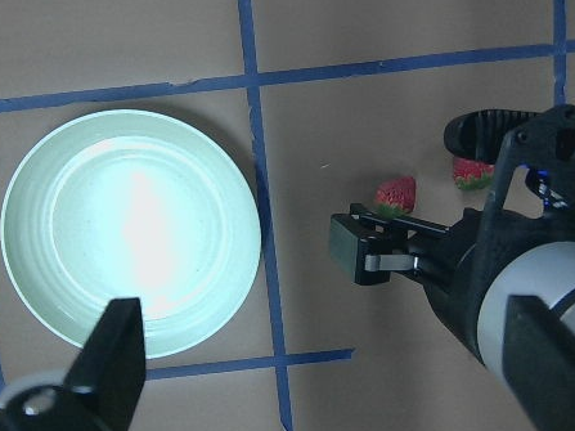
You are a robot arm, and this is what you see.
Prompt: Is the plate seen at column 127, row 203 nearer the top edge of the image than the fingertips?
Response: Yes.

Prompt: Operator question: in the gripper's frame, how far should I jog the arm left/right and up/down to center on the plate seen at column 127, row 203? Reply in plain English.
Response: The sideways and vertical offset from the gripper's axis to the plate seen at column 127, row 203 is 0.136 meters to the left and 0.054 meters down.

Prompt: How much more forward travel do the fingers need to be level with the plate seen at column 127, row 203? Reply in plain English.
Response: 0.302 meters from the fingertips.

